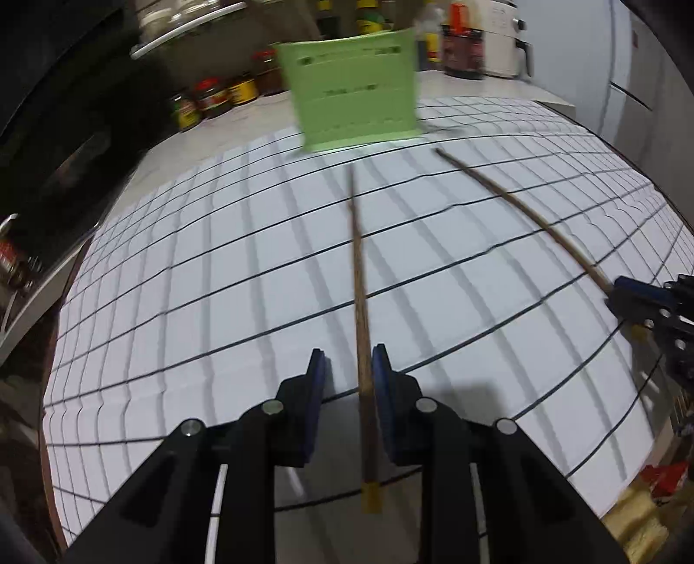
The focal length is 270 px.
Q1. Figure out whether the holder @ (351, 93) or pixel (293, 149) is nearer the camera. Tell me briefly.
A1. Closer: the holder @ (351, 93)

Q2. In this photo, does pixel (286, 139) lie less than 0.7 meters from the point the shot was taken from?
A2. Yes

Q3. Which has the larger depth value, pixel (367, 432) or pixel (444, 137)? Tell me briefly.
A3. The more distant is pixel (444, 137).

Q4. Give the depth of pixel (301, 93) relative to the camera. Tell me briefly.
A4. About 0.210 meters.

